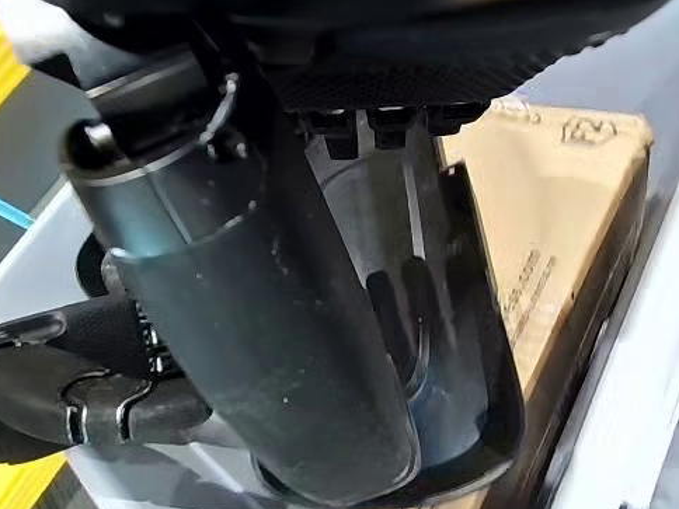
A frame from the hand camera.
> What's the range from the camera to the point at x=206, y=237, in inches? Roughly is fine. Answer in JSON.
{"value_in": 2}
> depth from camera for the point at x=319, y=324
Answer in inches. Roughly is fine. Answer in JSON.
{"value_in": 2}
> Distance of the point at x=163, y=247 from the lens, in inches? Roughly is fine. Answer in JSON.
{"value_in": 2}
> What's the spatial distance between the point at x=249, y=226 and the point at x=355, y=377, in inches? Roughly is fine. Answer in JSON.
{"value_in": 1}
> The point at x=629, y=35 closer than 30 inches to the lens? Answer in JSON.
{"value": true}
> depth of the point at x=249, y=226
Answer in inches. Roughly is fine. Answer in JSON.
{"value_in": 2}
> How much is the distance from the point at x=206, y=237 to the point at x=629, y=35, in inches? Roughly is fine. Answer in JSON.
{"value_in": 13}
